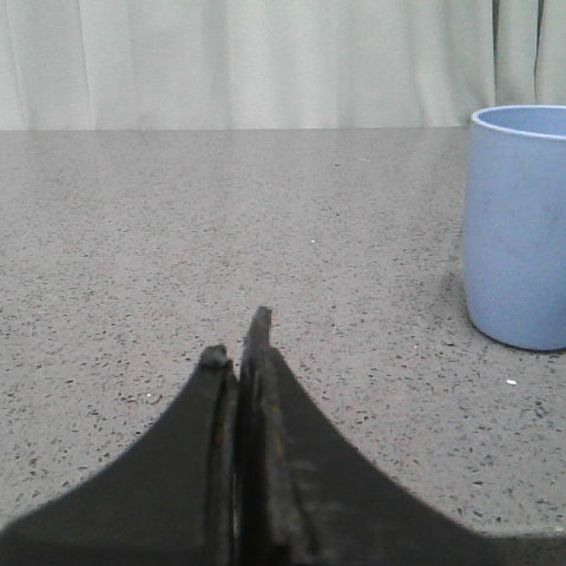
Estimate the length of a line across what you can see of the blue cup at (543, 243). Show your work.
Physical size ≈ 12.1 cm
Endpoints: (543, 105), (543, 349)
Size in pixels = 349 − 105 = 244 px
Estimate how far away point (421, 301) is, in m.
0.327
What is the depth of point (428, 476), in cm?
20.8
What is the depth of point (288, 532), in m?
0.063
